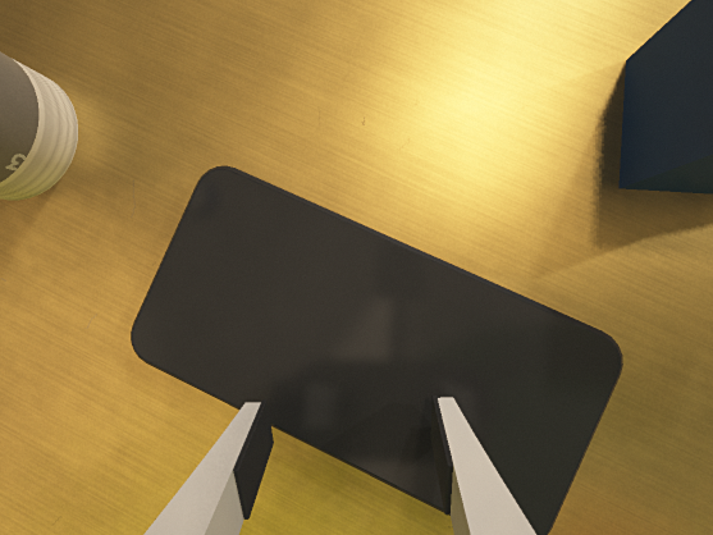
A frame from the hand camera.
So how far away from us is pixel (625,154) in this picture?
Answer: It's roughly 11.4 centimetres from the lens.
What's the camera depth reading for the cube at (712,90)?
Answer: Somewhere near 8.1 centimetres.
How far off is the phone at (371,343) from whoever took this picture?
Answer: It's 11.8 centimetres away.
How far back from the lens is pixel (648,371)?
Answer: Around 11.5 centimetres.
